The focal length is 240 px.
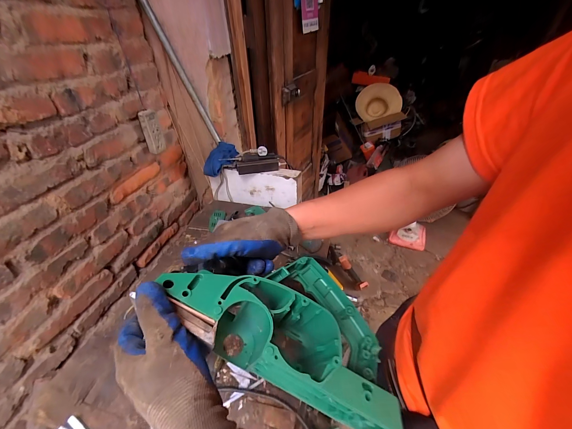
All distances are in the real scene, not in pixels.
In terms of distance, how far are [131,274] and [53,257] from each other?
0.264 m

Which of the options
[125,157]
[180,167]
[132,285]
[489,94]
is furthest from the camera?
[180,167]

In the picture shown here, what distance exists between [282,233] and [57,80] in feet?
2.252

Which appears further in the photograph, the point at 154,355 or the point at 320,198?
the point at 320,198

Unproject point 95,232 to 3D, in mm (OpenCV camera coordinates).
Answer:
(-544, 51, 688)

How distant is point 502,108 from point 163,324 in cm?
39.1

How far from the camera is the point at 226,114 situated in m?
1.005

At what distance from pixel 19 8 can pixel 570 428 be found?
986 mm

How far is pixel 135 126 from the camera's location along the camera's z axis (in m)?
0.777

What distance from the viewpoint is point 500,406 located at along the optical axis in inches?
8.14

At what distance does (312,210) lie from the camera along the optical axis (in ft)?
1.077

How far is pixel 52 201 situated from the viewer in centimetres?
58.0

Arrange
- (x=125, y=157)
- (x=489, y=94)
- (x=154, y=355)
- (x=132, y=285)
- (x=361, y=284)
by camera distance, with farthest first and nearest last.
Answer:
1. (x=361, y=284)
2. (x=132, y=285)
3. (x=125, y=157)
4. (x=489, y=94)
5. (x=154, y=355)

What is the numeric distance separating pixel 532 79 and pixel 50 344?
1.036m

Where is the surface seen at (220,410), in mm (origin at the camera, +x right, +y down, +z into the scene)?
(-54, 162, 199)

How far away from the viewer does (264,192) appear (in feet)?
2.931

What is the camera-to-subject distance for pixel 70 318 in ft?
2.149

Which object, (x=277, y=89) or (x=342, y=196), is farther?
(x=277, y=89)

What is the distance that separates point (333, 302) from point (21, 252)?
68.4cm

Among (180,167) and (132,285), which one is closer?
(132,285)

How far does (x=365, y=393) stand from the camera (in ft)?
0.785

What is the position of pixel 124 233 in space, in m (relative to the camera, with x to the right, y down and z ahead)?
(-0.527, 0.063, 0.786)

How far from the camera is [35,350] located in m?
0.586
